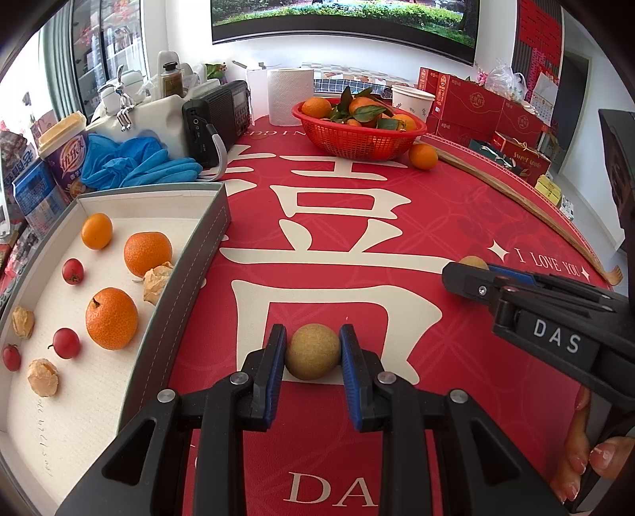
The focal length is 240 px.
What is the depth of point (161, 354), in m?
0.102
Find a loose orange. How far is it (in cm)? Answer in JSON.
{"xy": [423, 156], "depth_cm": 23.9}
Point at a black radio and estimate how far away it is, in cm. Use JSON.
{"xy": [216, 119], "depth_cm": 22.4}
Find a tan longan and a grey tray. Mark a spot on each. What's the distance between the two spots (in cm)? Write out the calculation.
Tan longan: pixel (312, 352), depth ~ 10.2 cm
Grey tray: pixel (191, 274), depth ~ 13.1 cm
Gap in the image plane ~ 7.9 cm
Depth gap = 13.1 - 10.2 = 2.9 cm
Straight-line distance = sqrt(gap in the image plane**2 + depth gap**2) = sqrt(7.9**2 + 2.9**2) = 8.4 cm
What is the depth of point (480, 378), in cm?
11.0
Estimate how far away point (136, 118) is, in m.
0.186
